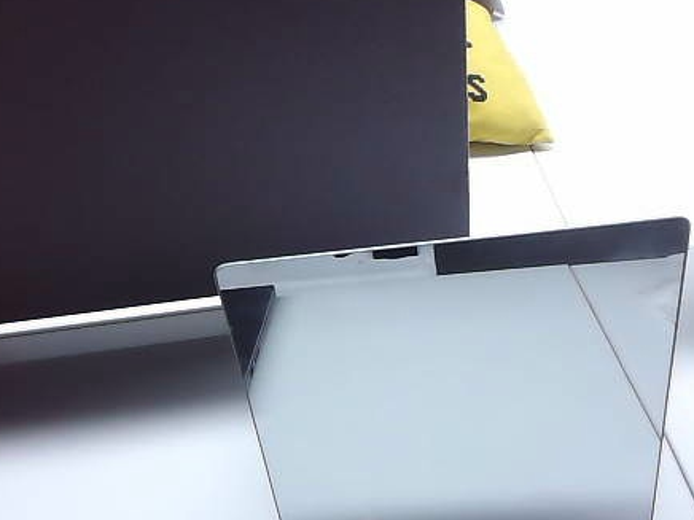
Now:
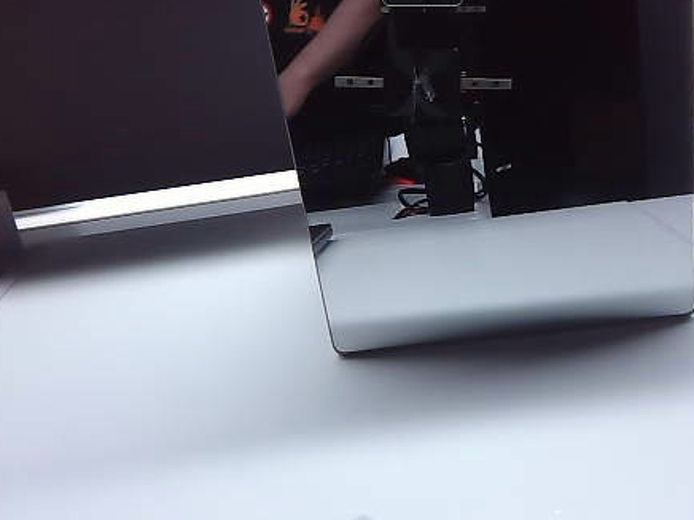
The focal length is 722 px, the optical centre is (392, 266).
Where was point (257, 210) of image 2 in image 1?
[203, 337]
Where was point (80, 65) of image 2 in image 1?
[0, 205]
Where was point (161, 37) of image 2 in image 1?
[92, 181]
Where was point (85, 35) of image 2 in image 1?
[3, 178]
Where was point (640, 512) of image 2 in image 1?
out of view
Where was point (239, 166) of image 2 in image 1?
[183, 293]
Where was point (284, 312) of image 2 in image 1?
out of view
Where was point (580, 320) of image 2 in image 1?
out of view
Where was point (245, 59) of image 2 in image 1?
[188, 202]
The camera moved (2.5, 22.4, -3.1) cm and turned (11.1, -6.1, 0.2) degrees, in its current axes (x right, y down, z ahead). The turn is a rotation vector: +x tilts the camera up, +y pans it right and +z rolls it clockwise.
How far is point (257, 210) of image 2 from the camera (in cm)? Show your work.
Same point in image 1: (203, 337)
Lens distortion: small
Without the rotation = (203, 337) rotated by (-11.1, 6.1, -0.2) degrees = (278, 480)
Disparity in y = 480 − 210 = 270 px
Pixels from centre = 480 − 266 = 214 px
Depth = (focal length × move down − pixels from centre × move ahead) / disparity = (722 × 22.4 − 214 × (-3.1)) / 270 = (16172.8 − (-663.4)) / 270 = 16836.2 / 270 = 62.4 cm
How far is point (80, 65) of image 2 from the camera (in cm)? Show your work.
Same point in image 1: (0, 205)
Lens distortion: small
Without the rotation = (0, 205) rotated by (-11.1, 6.1, -0.2) degrees = (94, 346)
Disparity in y = 346 − 65 = 281 px
Pixels from centre = 346 − 266 = 80 px
Depth = (focal length × move down − pixels from centre × move ahead) / disparity = (722 × 22.4 − 80 × (-3.1)) / 281 = (16172.8 − (-248)) / 281 = 16420.8 / 281 = 58.4 cm
